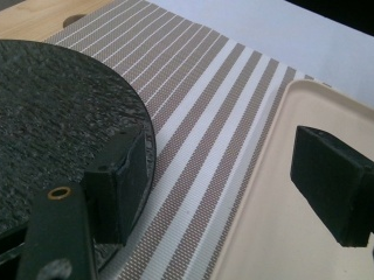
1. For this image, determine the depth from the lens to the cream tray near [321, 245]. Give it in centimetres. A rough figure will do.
Approx. 18 centimetres.
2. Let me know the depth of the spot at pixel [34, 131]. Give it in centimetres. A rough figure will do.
Approx. 18 centimetres.
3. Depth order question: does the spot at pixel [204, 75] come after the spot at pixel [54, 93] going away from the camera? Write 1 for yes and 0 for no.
1
